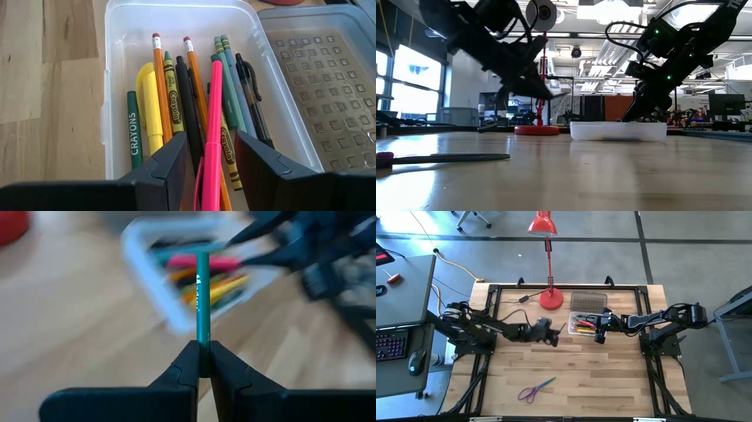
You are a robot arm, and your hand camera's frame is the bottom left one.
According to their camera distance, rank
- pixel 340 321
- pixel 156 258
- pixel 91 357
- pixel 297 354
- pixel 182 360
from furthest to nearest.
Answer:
pixel 340 321 → pixel 297 354 → pixel 156 258 → pixel 91 357 → pixel 182 360

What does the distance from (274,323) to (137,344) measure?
0.230 meters

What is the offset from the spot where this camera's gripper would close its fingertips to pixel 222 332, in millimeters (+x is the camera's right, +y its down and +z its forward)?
(32, -1, 133)

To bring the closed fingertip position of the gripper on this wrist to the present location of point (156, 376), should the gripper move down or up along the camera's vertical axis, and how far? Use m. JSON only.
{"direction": "down", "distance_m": 0.035}

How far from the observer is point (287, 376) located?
0.875ft

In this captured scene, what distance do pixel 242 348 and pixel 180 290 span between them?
0.360 ft

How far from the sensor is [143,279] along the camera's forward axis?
205mm

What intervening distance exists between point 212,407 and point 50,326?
16.2cm

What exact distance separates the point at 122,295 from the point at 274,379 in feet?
0.714

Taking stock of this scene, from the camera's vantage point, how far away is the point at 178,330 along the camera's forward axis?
0.673ft

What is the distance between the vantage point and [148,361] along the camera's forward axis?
0.178 metres

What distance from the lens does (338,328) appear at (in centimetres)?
42.2

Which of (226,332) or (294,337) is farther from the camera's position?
(294,337)

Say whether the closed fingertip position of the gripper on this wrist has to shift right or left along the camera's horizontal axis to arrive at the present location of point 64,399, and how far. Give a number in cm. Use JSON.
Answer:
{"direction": "left", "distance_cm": 3.3}

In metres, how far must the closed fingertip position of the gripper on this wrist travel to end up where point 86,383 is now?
0.101

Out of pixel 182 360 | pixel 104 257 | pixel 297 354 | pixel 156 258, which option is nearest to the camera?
pixel 182 360

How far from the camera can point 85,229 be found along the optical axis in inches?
8.35

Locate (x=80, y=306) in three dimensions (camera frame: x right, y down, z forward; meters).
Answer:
(-0.098, -0.010, 0.170)

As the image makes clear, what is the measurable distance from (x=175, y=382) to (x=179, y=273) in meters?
0.199

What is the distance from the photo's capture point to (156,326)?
0.655 ft

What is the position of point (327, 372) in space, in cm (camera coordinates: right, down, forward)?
(23.5, 9.3, 32.1)

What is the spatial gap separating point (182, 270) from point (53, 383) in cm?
18.2

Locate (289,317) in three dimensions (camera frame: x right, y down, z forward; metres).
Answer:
(0.181, 0.000, 0.344)

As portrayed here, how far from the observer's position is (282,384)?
10.04 inches

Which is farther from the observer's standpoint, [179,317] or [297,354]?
[297,354]

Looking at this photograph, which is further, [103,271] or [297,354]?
[297,354]

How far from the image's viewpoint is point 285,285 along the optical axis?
15.73 inches
